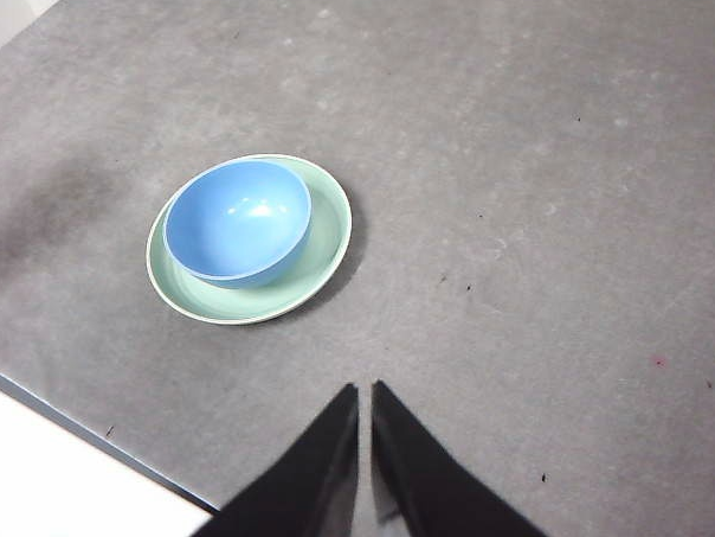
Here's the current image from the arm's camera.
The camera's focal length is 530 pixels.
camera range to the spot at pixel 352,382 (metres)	0.445
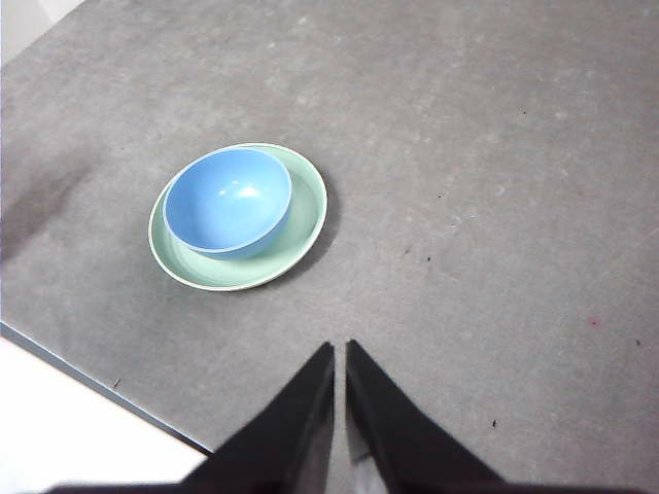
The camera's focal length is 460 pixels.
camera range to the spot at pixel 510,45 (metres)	0.635
